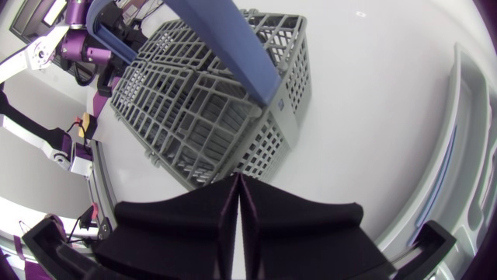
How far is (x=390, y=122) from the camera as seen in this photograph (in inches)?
6.21

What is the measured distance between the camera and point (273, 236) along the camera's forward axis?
38 millimetres

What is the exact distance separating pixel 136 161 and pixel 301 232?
35.7cm

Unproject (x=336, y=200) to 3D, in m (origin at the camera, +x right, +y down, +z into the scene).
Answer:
(0.103, 0.075, 0.160)

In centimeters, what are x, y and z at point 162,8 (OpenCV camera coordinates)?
(-39.3, -61.4, 66.2)

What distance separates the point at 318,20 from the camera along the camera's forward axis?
0.252m

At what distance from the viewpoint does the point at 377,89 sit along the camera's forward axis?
17.6 cm

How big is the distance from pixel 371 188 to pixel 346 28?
0.828ft

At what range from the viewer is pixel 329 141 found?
18.5cm

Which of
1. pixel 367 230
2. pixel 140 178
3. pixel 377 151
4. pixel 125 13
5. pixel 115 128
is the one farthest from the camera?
pixel 125 13

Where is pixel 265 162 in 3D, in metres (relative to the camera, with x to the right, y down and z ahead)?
(0.020, 0.026, 0.143)

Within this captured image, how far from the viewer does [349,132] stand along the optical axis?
178 millimetres

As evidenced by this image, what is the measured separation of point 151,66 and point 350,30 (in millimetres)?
301

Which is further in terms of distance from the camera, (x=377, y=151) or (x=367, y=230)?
(x=377, y=151)

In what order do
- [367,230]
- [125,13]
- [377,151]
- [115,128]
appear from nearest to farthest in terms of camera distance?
[367,230] → [377,151] → [115,128] → [125,13]

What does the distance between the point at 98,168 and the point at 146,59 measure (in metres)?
0.354

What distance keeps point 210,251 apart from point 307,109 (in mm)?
204

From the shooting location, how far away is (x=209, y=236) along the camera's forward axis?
0.037 metres

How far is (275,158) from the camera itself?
162 millimetres

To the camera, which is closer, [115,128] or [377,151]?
[377,151]

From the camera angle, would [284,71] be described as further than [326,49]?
No

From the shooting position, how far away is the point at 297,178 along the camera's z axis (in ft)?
0.612

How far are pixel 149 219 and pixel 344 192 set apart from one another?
0.615 ft
